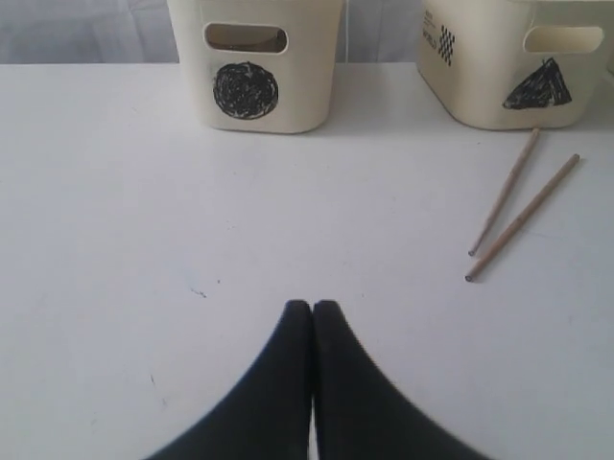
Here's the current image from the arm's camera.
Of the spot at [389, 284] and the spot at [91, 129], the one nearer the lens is the spot at [389, 284].
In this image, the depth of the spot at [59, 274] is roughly 34.4 cm.
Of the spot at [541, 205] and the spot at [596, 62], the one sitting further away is the spot at [596, 62].
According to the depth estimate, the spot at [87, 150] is 48.3 cm from the camera.
